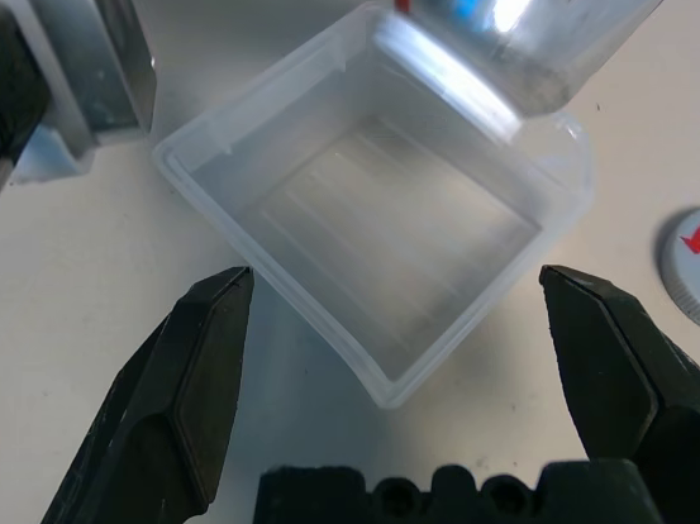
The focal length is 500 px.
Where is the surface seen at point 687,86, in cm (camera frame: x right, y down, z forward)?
(15.3, -7.9, 21.9)

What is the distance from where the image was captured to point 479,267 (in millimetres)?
188

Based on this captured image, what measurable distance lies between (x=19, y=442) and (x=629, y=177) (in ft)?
0.819

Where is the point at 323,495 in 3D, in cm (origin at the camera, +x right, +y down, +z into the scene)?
(-0.3, 2.9, 6.2)

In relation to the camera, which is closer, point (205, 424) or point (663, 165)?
point (205, 424)

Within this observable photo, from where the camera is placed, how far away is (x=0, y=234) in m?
0.219

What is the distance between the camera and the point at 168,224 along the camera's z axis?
213 mm

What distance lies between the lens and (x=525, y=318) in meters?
0.178

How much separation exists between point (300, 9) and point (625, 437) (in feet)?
0.865

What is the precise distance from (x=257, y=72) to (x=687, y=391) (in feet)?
0.759

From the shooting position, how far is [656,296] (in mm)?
174

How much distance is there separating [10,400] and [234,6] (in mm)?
226

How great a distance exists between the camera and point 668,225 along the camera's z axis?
0.185 meters

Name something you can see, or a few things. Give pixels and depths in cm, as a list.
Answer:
- box (379, 223): 19.9 cm

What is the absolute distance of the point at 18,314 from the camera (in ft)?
0.655

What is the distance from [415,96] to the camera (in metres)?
0.222

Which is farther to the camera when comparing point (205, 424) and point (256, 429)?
point (256, 429)

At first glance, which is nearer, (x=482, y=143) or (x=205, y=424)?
(x=205, y=424)
